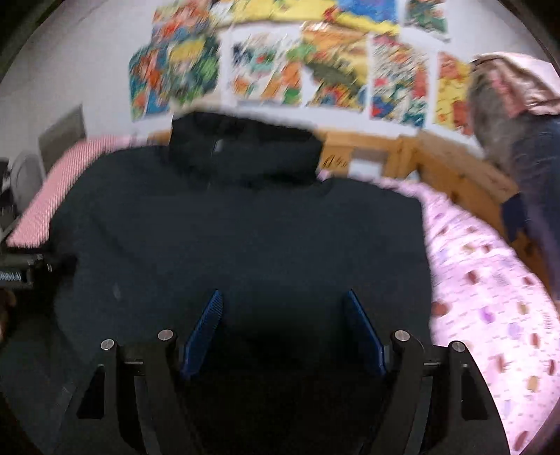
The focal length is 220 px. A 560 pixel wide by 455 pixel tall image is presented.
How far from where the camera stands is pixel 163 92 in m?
0.70

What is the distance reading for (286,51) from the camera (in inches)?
23.29

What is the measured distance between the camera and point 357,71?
0.60 metres

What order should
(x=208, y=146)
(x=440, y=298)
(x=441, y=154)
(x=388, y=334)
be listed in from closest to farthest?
(x=388, y=334)
(x=440, y=298)
(x=208, y=146)
(x=441, y=154)

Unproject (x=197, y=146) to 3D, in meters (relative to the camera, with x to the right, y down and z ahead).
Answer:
(-0.123, -0.134, 0.284)

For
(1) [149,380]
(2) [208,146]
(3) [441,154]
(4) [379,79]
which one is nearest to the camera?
(1) [149,380]

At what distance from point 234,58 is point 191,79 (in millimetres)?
203

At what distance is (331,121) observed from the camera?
747mm

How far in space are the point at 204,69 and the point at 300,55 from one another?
39.0 cm

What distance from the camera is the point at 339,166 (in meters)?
0.79

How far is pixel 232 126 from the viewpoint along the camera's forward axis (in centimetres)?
31.0

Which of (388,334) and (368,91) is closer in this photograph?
(388,334)

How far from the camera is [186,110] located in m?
0.76

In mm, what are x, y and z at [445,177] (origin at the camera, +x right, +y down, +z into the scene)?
(499, -177, 497)

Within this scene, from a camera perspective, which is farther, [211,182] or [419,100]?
[419,100]

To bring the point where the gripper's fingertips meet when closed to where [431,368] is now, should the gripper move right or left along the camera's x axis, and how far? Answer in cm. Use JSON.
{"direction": "right", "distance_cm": 5.7}

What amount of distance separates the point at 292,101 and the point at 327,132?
184 millimetres

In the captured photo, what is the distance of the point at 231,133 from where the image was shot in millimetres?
311

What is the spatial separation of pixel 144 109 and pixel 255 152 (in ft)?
3.02

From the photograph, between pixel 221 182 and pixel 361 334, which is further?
pixel 221 182

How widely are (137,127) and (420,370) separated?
1.23 metres

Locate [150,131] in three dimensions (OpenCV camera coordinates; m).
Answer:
(-0.637, -0.509, 0.820)

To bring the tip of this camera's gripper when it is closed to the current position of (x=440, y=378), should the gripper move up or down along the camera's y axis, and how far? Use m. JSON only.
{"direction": "down", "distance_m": 0.019}

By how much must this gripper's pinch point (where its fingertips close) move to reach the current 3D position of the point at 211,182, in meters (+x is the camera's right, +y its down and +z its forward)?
(-0.105, -0.117, 0.177)

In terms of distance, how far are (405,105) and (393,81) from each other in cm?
11.4

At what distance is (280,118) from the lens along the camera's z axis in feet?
2.51

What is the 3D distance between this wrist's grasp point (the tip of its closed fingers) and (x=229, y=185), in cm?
22.2
